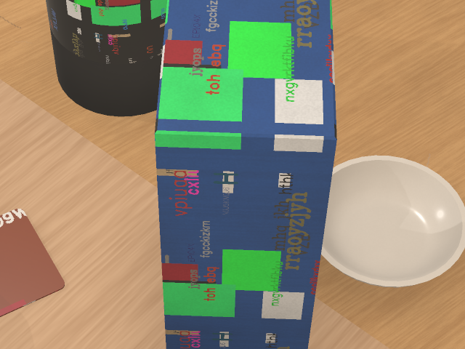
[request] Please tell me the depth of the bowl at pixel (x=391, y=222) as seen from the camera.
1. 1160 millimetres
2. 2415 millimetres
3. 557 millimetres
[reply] 3
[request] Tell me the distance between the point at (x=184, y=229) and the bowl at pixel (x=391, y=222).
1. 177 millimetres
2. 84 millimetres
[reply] 1
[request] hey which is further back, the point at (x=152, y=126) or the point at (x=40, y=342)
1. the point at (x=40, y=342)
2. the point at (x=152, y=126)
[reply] 2
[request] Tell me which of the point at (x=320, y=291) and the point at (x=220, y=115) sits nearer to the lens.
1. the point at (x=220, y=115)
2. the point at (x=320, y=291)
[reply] 1
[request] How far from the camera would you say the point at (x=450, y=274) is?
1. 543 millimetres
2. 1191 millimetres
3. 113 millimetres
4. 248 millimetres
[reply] 1
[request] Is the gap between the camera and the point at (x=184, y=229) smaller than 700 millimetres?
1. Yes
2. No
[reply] 1
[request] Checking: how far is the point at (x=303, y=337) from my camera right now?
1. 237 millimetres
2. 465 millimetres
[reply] 2
